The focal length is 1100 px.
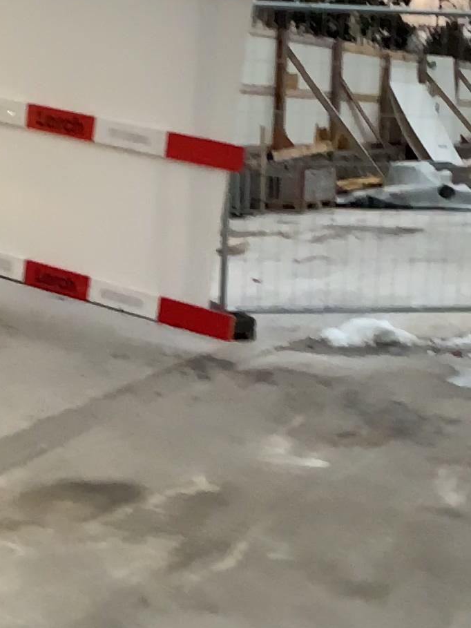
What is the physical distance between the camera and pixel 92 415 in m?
4.87

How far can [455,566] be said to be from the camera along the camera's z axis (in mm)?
3592

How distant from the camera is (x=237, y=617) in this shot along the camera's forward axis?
3161 mm

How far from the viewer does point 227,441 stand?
4.69 meters

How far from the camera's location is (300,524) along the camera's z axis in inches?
152

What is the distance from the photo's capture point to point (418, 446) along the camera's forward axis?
15.6ft

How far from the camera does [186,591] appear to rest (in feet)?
10.8
